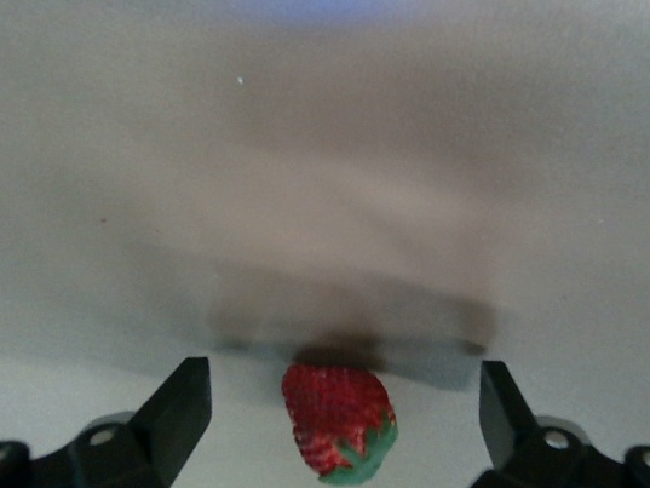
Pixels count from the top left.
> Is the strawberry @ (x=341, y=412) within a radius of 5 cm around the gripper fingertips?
yes
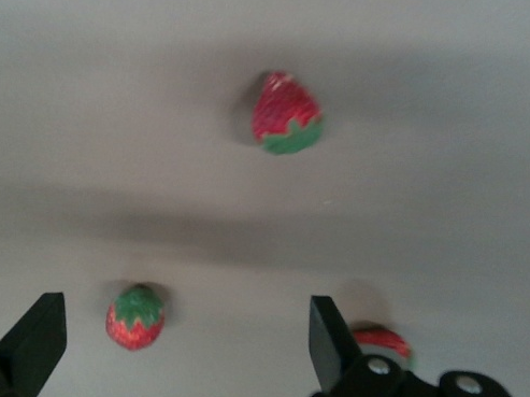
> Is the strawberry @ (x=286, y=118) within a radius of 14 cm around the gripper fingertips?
yes
